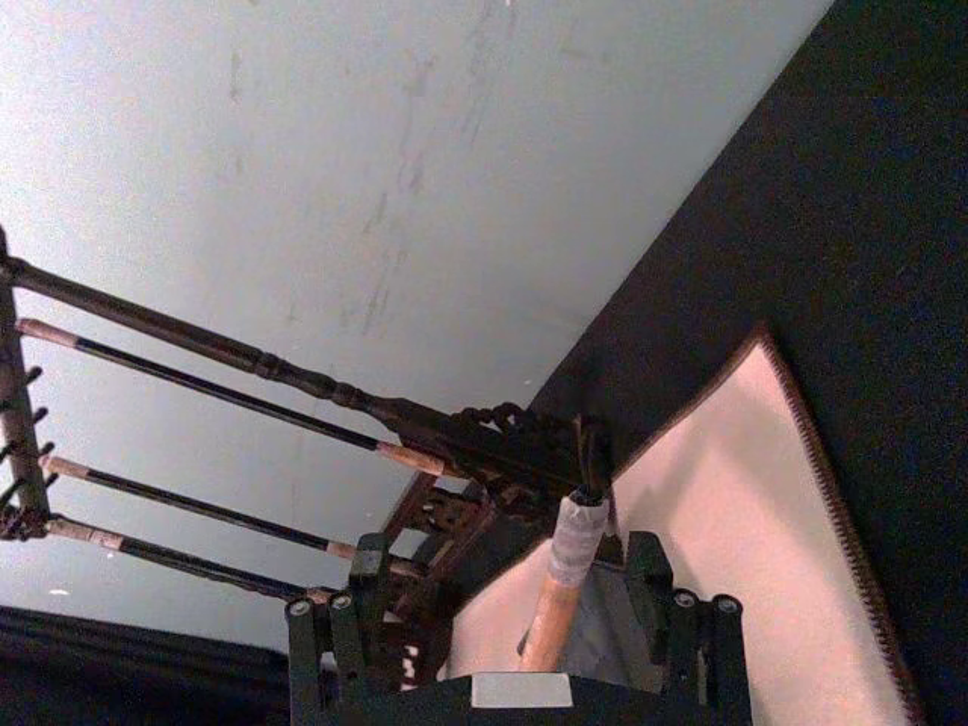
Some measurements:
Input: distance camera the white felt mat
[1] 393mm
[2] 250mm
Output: 2
